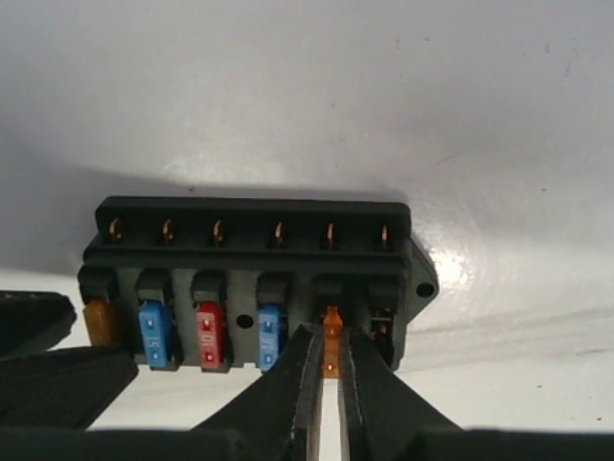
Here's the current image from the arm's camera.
Prompt: Seen from the camera, which is farther off, the spot at x=28, y=51 or the spot at x=247, y=406?
Response: spot at x=28, y=51

Prompt: How far into the scene is the spot at x=267, y=349, counting from the camera, in metres?
Response: 0.152

Prompt: From the camera, how far is the spot at x=179, y=278, in metres?
Response: 0.156

Prompt: Work out how far the spot at x=288, y=269 is from the camera's viewpoint. [metres]
Response: 0.152

Prompt: What depth does the camera see the spot at x=551, y=62 at, in metres?
Response: 0.144

Prompt: Tell me how far into the scene the spot at x=302, y=37 sits, measured from the camera. [metres]
Response: 0.148

